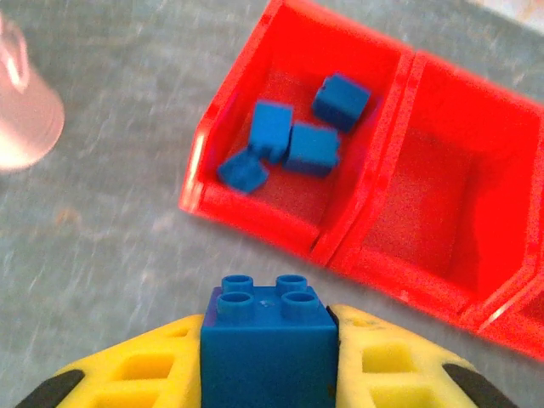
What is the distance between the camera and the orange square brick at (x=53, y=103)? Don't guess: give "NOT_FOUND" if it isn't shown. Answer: NOT_FOUND
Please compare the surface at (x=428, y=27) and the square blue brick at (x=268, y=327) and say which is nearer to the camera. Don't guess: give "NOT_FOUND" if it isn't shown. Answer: That would be the square blue brick at (x=268, y=327).
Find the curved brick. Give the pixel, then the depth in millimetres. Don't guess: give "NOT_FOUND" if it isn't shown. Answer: NOT_FOUND
